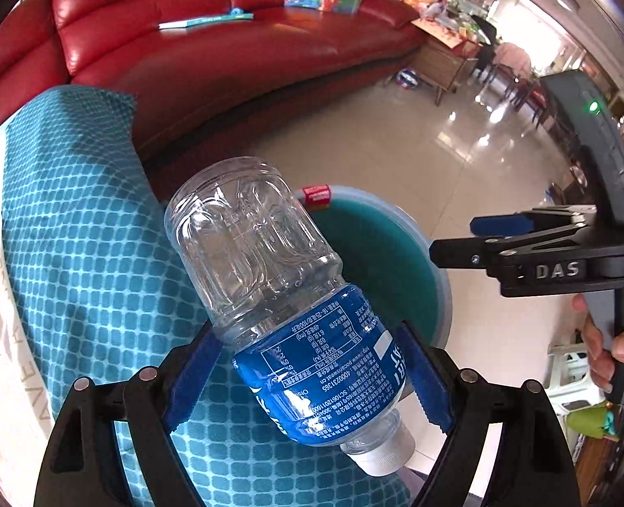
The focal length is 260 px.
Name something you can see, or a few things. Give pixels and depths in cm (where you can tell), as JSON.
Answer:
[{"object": "teal patterned cloth", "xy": [86, 237]}, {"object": "empty clear plastic bottle", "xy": [273, 286]}, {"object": "teal trash bin", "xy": [431, 274], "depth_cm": 26.8}]

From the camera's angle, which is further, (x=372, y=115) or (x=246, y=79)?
(x=372, y=115)

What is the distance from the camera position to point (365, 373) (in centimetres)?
8.0

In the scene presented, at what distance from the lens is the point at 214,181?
0.336 feet

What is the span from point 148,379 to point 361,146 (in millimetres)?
1062

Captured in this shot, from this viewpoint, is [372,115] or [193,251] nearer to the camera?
[193,251]

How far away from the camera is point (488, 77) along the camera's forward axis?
235.4 centimetres

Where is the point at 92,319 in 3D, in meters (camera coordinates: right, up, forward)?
(-0.142, -0.042, 0.115)

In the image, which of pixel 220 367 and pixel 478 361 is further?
pixel 478 361

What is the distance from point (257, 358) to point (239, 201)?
0.062m

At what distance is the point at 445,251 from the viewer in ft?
0.467

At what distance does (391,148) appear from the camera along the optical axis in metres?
1.016

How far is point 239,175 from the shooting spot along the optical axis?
0.346ft

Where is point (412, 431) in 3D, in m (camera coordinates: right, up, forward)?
(0.286, -0.499, 0.549)

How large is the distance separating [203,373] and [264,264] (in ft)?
0.164

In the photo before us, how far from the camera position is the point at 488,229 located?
0.585ft

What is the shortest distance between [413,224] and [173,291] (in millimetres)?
253

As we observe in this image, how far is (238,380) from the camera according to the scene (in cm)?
12.5
